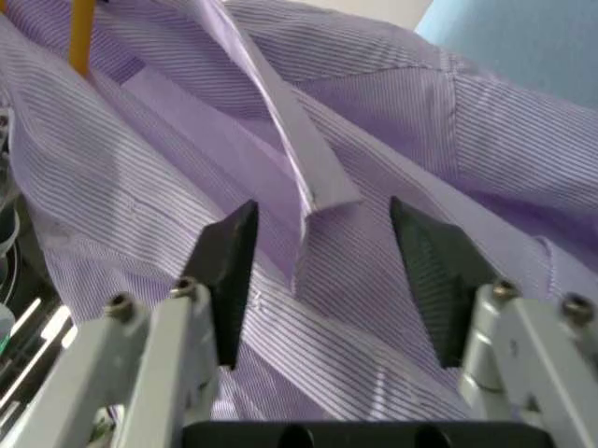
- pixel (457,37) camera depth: 47.2 centimeters
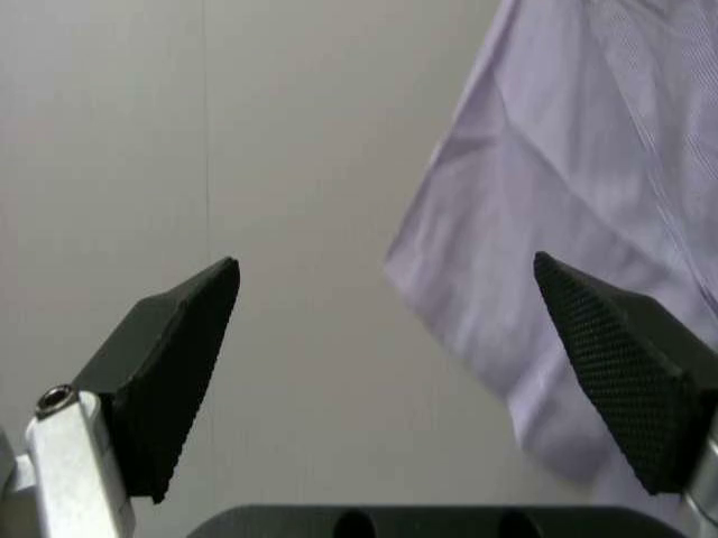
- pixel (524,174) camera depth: 55.0 centimeters
